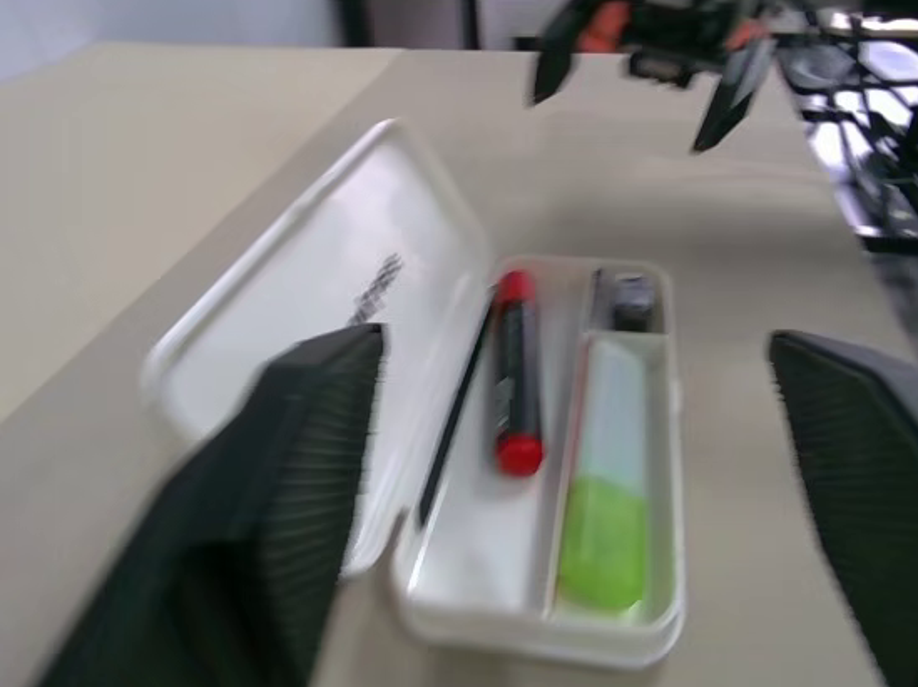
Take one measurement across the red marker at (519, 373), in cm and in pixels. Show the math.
Actual span ≈ 1.7 cm
Edge pixels: (495, 373), (539, 373)
Span in pixels = 539 − 495 = 44 px
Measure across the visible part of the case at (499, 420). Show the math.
Actual span ≈ 16.3 cm
Edge pixels: (271, 228), (683, 576)
Span in pixels = √((683 − 271)² + (576 − 228)²) = 539 px
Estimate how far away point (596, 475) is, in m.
0.212
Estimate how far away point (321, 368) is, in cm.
8.2
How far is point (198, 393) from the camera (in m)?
0.164
